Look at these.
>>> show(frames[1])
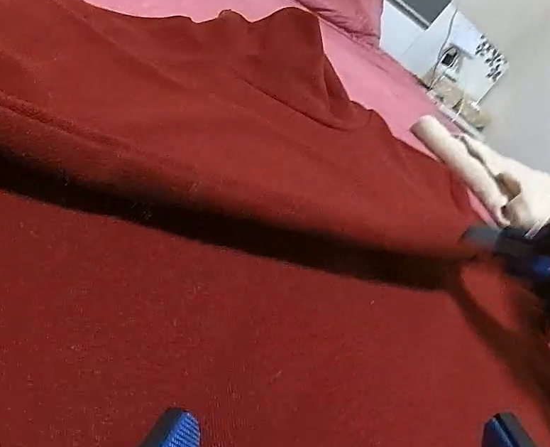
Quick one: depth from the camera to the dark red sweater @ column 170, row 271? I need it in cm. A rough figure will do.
~15 centimeters

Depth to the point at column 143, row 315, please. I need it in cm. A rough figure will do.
~13 centimeters

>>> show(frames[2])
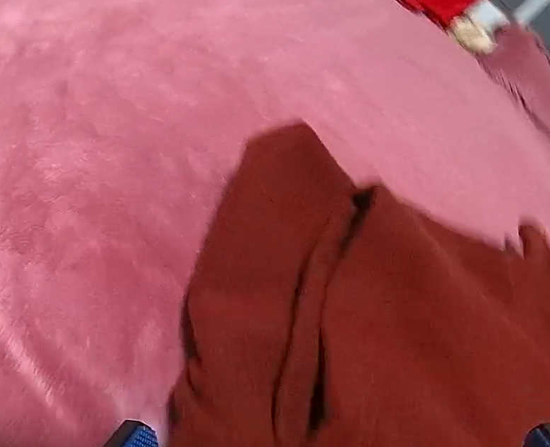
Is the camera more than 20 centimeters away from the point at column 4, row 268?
no

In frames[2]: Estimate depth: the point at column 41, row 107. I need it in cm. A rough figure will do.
~19 centimeters

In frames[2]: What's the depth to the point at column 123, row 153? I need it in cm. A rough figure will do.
~19 centimeters

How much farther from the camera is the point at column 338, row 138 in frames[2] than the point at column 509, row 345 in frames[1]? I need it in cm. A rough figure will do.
11 centimeters

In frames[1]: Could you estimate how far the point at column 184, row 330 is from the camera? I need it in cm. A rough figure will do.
~13 centimeters

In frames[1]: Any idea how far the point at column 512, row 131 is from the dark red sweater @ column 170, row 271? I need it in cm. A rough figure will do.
~198 centimeters

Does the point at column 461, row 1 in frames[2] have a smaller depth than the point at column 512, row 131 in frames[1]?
yes

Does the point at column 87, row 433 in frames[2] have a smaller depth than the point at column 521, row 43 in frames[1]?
yes

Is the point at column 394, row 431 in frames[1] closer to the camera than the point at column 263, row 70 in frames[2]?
yes

